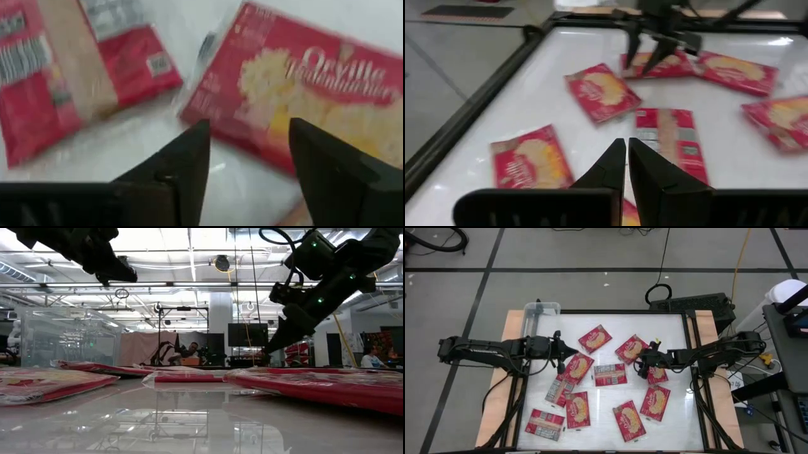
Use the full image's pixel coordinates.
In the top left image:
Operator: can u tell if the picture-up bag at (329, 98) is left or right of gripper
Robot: right
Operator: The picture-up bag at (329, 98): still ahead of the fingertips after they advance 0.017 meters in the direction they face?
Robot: yes
